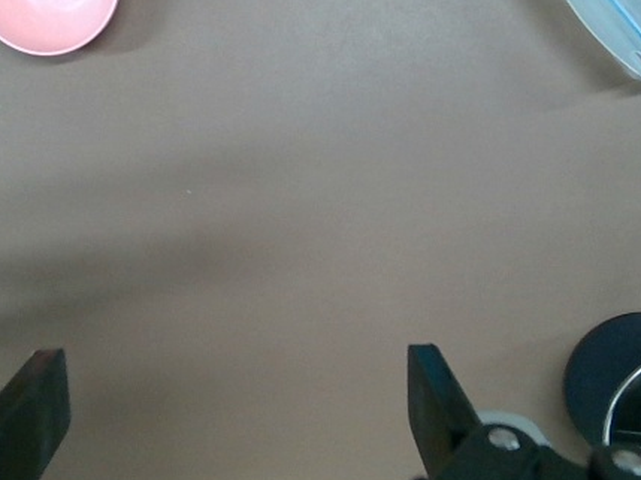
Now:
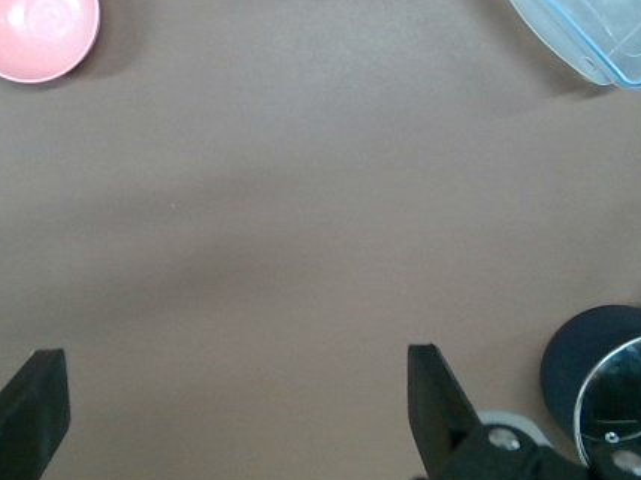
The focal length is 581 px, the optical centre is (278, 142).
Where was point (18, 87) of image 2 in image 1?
[30, 60]
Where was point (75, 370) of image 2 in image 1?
[80, 358]
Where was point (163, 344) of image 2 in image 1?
[173, 335]
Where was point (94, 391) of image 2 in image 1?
[99, 381]
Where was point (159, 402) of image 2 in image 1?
[166, 395]
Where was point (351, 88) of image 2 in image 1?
[383, 75]
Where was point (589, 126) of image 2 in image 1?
[630, 125]
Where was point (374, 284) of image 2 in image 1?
[396, 282]
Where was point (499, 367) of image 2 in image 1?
[522, 371]
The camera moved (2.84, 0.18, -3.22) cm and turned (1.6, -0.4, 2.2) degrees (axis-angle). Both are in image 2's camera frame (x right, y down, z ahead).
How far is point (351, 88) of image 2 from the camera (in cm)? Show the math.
Match in image 1: (383, 75)
Lens distortion: small
With the camera's turn undone = (383, 75) rotated by (-1.6, 0.4, -2.2) degrees = (385, 87)
Disparity in x = 385 − 351 = 34 px
Pixels from centre = 385 − 278 = 107 px
Depth = (focal length × move right − pixels from centre × move ahead) ÷ disparity = (581 × 2.84 − 107 × (-3.22)) ÷ 34 = (1650.04 − (-344.54)) ÷ 34 = 1994.58 ÷ 34 = 58.7 cm
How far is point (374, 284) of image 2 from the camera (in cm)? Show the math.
Match in image 1: (396, 282)
Lens distortion: small
With the camera's turn undone = (396, 282) rotated by (-1.6, 0.4, -2.2) degrees = (407, 295)
Disparity in x = 407 − 374 = 33 px
Pixels from centre = 407 − 278 = 129 px
Depth = (focal length × move right − pixels from centre × move ahead) ÷ disparity = (581 × 2.84 − 129 × (-3.22)) ÷ 33 = (1650.04 − (-415.38)) ÷ 33 = 2065.42 ÷ 33 = 62.6 cm
